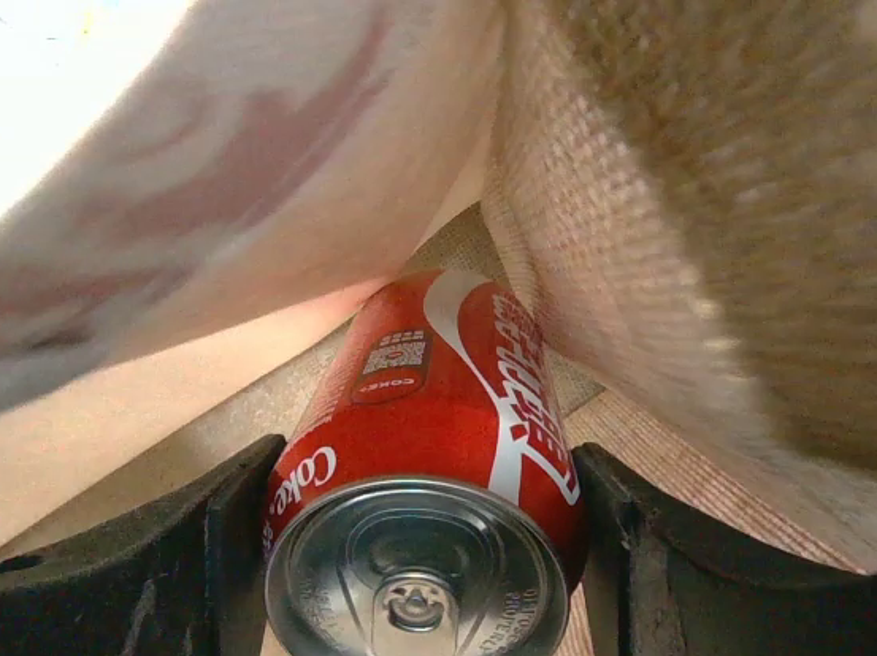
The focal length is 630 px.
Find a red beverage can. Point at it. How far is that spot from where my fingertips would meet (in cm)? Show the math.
Where the fingertips would meet: at (444, 446), depth ~ 14.9 cm
Red beverage can: at (425, 530), depth ~ 10.5 cm
Forward = object depth - fingertip depth = 10.5 - 14.9 = -4.4 cm
Right of the fingertips ~ -0.2 cm
Down from the fingertips ~ 0.9 cm
Total distance = sqrt(forward**2 + right**2 + down**2) = sqrt((-4.4)**2 + (-0.2)**2 + 0.9**2) = 4.5 cm
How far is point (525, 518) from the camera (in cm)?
10.3
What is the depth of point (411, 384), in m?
0.118
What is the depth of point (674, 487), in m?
0.204
